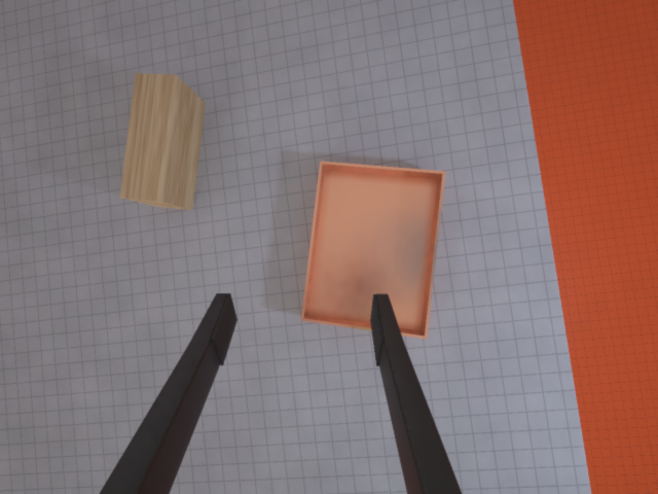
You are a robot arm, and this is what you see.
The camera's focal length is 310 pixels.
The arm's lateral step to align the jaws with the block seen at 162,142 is 7.0 in to the left.
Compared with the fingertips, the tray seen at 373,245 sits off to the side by 2.5 in to the right.
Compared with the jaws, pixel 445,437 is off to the right.
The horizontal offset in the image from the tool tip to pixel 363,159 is 2.0 in to the right.
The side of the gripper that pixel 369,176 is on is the right.
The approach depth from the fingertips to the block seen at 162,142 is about 10.5 in.
